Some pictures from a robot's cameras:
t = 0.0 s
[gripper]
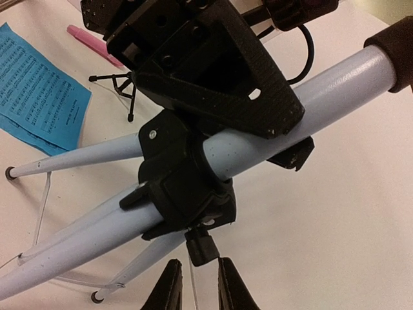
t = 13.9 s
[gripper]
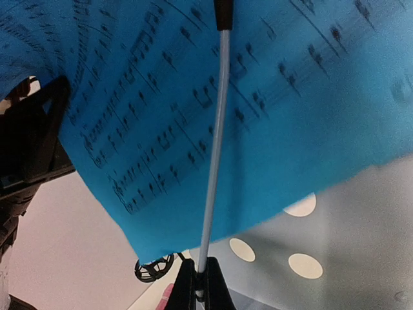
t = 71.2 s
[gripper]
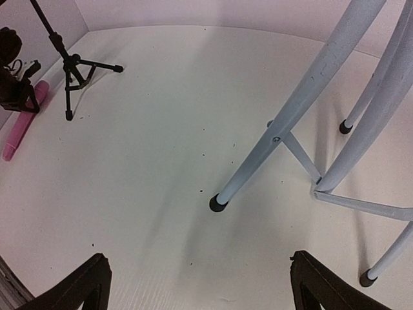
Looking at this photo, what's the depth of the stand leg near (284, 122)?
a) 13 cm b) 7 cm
a
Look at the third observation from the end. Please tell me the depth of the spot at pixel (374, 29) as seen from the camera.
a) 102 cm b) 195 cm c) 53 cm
c
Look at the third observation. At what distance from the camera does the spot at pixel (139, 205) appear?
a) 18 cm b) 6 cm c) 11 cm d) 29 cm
d
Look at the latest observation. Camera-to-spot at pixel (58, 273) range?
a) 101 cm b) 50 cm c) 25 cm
c
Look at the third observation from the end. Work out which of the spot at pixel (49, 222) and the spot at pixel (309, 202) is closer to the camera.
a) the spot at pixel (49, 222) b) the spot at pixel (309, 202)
a
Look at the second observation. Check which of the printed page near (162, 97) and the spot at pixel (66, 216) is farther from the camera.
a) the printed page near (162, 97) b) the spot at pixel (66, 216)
b
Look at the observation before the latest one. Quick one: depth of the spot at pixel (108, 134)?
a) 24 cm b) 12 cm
b
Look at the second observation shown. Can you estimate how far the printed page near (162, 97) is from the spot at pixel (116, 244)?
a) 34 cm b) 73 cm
b
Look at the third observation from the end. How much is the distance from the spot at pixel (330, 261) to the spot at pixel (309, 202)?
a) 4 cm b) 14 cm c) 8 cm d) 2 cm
b
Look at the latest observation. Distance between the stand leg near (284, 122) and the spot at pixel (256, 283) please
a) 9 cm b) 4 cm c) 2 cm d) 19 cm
d
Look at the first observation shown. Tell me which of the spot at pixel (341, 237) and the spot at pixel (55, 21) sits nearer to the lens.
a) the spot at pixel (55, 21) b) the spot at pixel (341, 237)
b
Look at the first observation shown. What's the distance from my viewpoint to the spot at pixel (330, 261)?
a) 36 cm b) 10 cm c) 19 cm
a
